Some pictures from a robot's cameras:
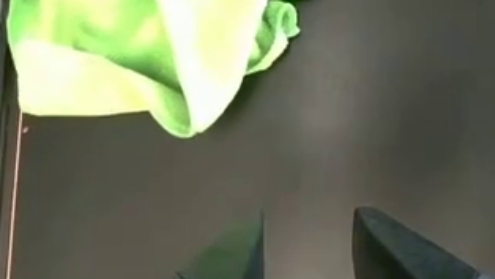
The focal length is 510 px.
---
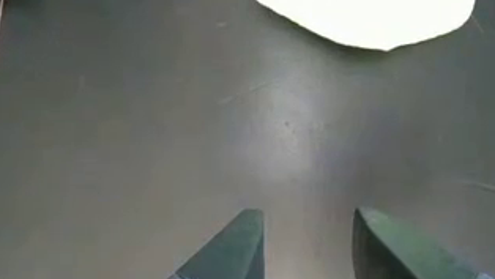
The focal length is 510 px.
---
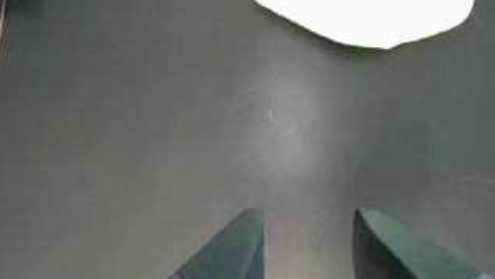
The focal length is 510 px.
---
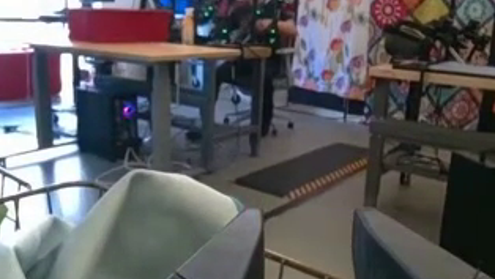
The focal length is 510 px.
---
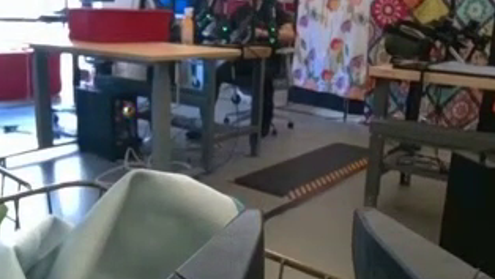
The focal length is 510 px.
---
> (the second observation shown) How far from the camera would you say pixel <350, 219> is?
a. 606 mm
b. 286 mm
b.
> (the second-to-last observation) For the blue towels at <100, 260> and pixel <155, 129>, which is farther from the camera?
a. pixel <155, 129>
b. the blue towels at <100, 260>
a.
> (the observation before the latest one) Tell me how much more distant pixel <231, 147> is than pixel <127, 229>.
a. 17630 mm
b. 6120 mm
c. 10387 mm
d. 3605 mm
d.
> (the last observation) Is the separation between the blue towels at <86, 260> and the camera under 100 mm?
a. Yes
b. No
b.
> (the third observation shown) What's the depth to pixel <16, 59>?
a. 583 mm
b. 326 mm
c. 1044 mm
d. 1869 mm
b.
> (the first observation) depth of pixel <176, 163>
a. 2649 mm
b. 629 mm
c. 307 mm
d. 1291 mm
c.
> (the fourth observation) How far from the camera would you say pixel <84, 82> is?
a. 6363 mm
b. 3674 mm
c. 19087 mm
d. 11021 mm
b.
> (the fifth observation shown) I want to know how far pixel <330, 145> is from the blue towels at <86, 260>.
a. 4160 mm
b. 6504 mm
a.
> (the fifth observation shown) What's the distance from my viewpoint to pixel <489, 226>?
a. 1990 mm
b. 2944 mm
a.
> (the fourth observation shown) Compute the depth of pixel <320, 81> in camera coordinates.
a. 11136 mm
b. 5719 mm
b.
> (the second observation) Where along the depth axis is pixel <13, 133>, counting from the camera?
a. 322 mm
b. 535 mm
a.
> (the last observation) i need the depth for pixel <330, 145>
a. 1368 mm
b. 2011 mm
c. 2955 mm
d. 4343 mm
d.
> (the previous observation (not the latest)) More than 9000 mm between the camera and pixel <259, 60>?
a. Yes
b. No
b.
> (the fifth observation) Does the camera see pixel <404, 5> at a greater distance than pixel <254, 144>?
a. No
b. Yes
b.
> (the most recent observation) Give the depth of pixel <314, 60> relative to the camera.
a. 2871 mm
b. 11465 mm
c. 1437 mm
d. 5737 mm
d.
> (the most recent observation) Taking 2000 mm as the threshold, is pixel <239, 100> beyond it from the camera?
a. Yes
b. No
a.
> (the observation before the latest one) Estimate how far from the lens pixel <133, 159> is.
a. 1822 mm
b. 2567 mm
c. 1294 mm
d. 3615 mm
d.
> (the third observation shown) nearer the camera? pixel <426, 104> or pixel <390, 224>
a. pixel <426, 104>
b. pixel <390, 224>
b.
